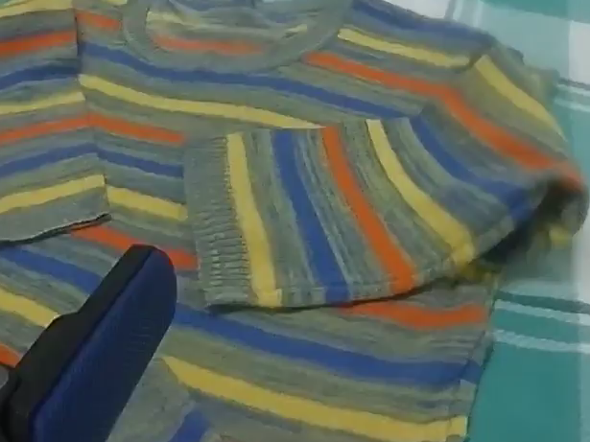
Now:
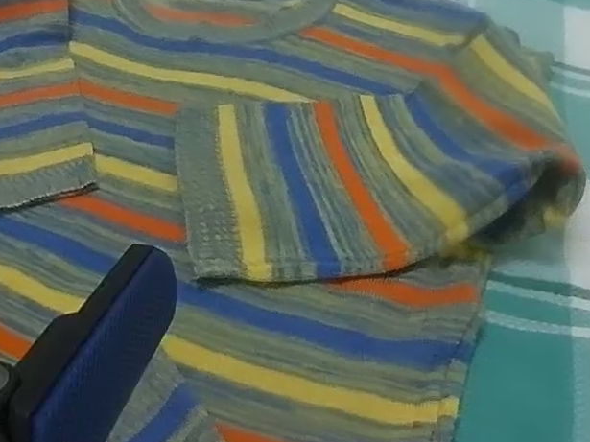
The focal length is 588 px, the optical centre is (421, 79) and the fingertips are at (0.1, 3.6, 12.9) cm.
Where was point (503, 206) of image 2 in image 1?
[508, 227]
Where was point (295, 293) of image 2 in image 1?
[305, 318]
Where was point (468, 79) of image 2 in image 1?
[472, 100]
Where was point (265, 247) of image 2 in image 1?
[274, 273]
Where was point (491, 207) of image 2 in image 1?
[497, 228]
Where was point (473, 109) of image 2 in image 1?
[477, 130]
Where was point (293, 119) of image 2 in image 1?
[300, 145]
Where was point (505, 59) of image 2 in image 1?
[508, 79]
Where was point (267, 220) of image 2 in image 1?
[276, 246]
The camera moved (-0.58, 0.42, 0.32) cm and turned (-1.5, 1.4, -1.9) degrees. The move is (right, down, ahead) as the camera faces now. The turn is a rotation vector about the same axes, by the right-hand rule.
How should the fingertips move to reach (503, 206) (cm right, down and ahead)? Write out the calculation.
Match in image 1: (508, 227)
Lens distortion: small
Corrected for the turn = (508, 227) rotated by (1.5, -1.4, 1.9) degrees = (488, 213)
Disparity in x = 488 - 503 = -15 px
Pixels from centre = 488 - 421 = 67 px
Depth = (focal length * move right - pixels from centre * move ahead) / disparity = (588 * (-0.58) - 67 * 0.32) / (-15) = (-341.04 - 21.44) / (-15) = -362.48 / (-15) = 24.2 cm
Right of the camera = (x - centre x) * depth / focal length = (503 - 421) * 24.2 / 588 = 3.4 cm
Down from the camera = (y - centre y) * depth / focal length = (206 - 79) * 24.2 / 588 = 5.2 cm
Offset = (right, down, depth) - fingertips = (3.4, 5.2, 24.2) - (0.1, 3.6, 12.9) = (3.3, 1.6, 11.3) cm
Between the fingers? no
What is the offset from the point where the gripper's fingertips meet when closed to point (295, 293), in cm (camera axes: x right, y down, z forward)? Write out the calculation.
Match in image 1: (305, 318)
Lens distortion: too large to triangulate
Depth by eye: about 21.7 cm
Right of the camera: about -4.9 cm
Down from the camera: about 8.5 cm
Offset = (right, down, depth) - fingertips = (-4.9, 8.5, 21.7) - (0.1, 3.6, 12.9) = (-5.0, 4.9, 8.8) cm
Between the fingers? no
